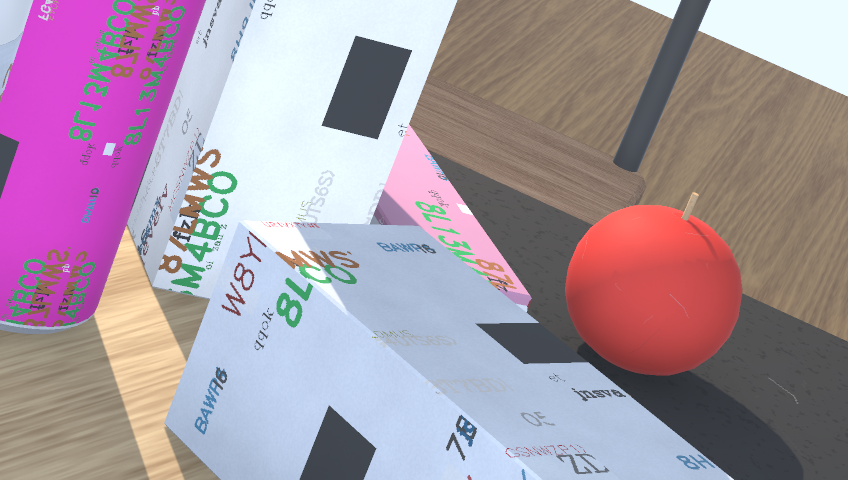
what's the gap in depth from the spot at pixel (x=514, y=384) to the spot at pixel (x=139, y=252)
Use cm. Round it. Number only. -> 17
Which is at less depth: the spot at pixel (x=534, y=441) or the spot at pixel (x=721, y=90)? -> spot at pixel (x=534, y=441)
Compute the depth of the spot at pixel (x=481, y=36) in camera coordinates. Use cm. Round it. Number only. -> 465
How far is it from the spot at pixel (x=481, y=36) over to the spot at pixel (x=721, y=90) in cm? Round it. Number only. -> 55
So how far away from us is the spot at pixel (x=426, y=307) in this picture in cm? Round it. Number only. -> 71
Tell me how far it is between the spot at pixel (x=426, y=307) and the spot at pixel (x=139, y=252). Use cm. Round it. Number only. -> 17
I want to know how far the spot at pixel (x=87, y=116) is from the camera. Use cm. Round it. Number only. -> 74
